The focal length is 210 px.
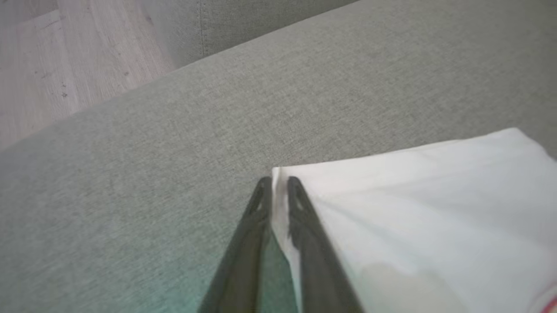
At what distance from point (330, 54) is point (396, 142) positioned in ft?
0.237

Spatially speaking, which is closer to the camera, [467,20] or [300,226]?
[300,226]

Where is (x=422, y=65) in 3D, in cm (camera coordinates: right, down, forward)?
(9.2, -6.4, 13.2)

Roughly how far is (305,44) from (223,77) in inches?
2.41

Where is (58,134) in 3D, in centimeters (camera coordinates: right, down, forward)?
(-13.2, -1.9, 12.2)

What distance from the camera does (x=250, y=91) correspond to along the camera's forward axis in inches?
4.99

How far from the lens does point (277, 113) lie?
0.391ft

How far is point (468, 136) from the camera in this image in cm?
11.3

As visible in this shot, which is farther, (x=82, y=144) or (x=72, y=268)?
(x=82, y=144)

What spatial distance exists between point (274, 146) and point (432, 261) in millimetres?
87

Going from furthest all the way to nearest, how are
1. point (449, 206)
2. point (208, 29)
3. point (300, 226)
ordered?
point (208, 29) → point (449, 206) → point (300, 226)

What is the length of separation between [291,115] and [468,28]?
15.5 centimetres

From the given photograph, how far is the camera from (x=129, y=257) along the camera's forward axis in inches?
3.61

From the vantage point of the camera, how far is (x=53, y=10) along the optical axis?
1.929 feet

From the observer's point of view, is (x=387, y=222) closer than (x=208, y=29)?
Yes

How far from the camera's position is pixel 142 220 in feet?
0.320

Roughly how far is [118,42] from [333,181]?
0.742 metres

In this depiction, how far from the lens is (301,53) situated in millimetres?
140

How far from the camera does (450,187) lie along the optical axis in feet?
0.325

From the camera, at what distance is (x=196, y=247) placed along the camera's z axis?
0.093 metres

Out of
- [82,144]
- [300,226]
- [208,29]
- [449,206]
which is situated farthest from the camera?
[208,29]

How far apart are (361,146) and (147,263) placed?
0.377ft

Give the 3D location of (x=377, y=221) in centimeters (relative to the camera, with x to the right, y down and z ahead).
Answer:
(4.4, 2.5, 9.3)
